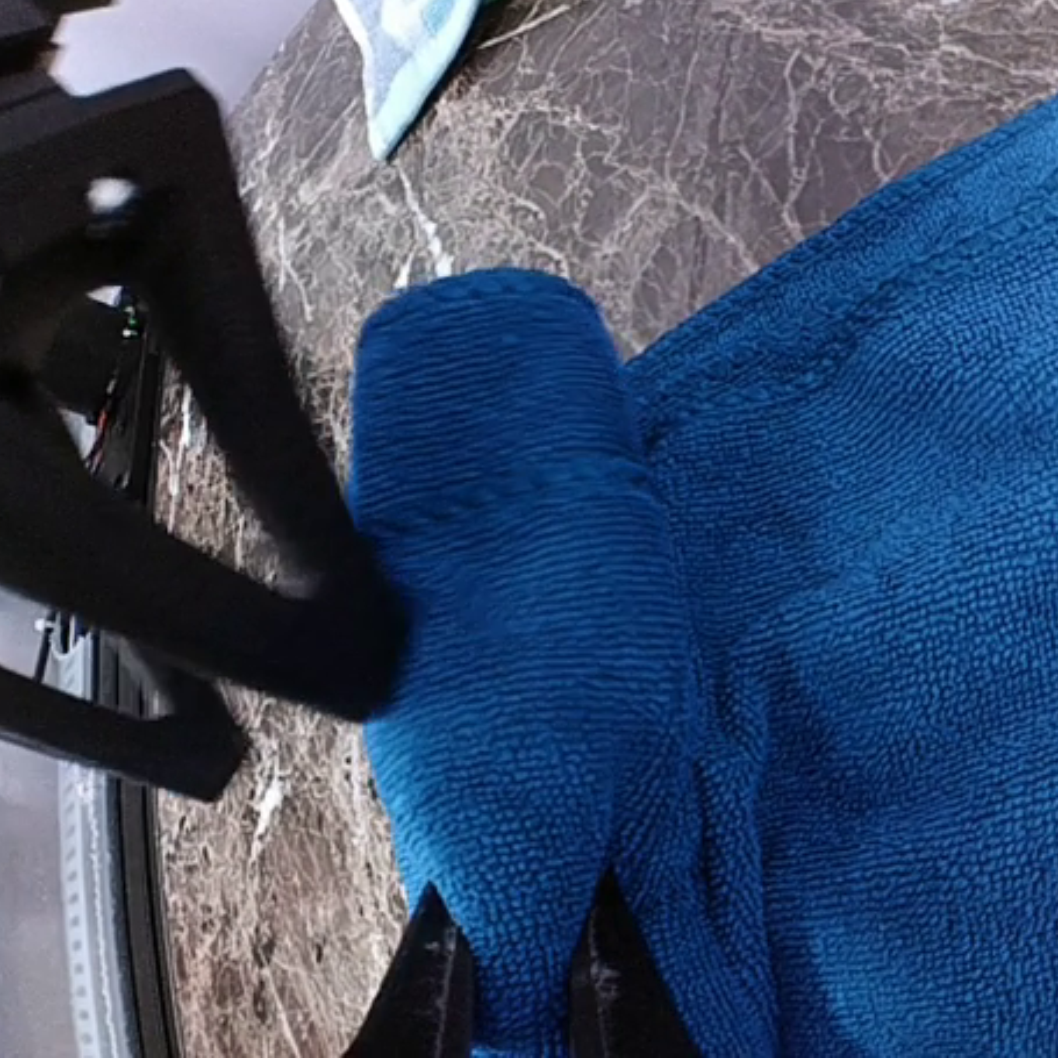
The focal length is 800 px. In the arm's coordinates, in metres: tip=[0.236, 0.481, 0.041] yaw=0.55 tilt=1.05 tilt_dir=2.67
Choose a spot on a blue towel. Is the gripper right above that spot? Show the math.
Blue towel: pixel (852, 617)
Where the gripper would land: (520, 906)
Gap right in the image ≈ 0.041 m
Gap up in the image ≈ 0.035 m
Image right, in the arm's axes = (cos(yaw), sin(yaw)) = (cos(0.55), sin(0.55)) = (0.853, 0.523)
Image up, in the arm's axes = (-sin(yaw), cos(yaw)) = (-0.523, 0.853)
Move = gap right × image right + gap up × image up = 0.041 × (0.853, 0.523) + 0.035 × (-0.523, 0.853) = (0.017, 0.051) m
Target = tip + move = (0.236, 0.481) + (0.017, 0.051) = (0.253, 0.532) m
Distance to move = √(0.017² + 0.051²) = 0.054 m
Lined up (within 0.02 m)? 0.054 ≥ 0.02, so no
